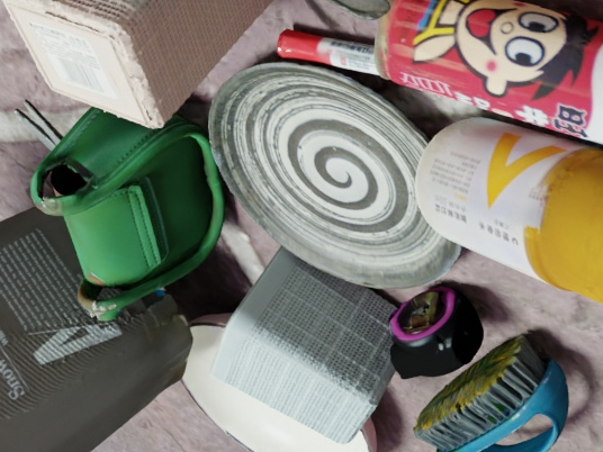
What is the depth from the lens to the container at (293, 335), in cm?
71.8
